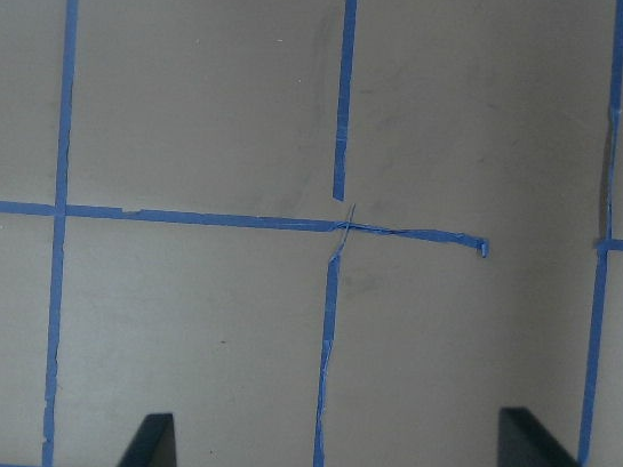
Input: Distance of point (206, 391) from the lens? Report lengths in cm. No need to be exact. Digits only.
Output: 47
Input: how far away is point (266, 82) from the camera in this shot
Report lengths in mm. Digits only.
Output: 455
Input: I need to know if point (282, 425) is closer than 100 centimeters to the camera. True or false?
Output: true
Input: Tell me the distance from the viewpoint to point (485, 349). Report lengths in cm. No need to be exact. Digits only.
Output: 47
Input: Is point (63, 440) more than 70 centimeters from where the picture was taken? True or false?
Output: false
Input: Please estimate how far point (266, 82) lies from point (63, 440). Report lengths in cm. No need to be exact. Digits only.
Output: 36
